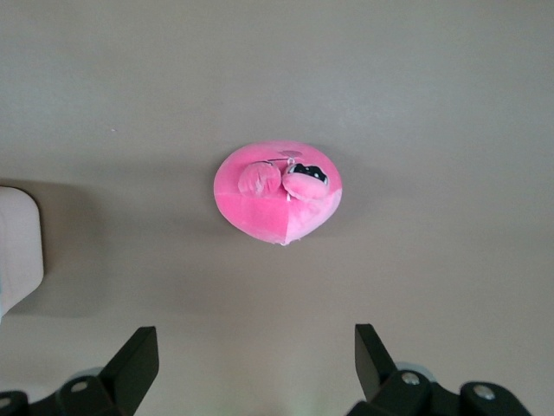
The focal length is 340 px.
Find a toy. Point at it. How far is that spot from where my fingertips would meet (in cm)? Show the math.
Where the fingertips would meet: at (257, 331), depth: about 16.4 cm
Toy: at (278, 190), depth: about 40.6 cm
Ahead = object depth - fingertip depth = 40.6 - 16.4 = 24.2 cm
Right of the fingertips: about 1.0 cm
Down from the fingertips: about -8.3 cm
Straight-line distance = sqrt(ahead^2 + right^2 + down^2) = sqrt(24.2^2 + 1.0^2 + (-8.3)^2) = 25.6 cm
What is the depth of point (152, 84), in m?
0.536
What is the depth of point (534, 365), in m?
0.633
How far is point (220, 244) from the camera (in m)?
0.593
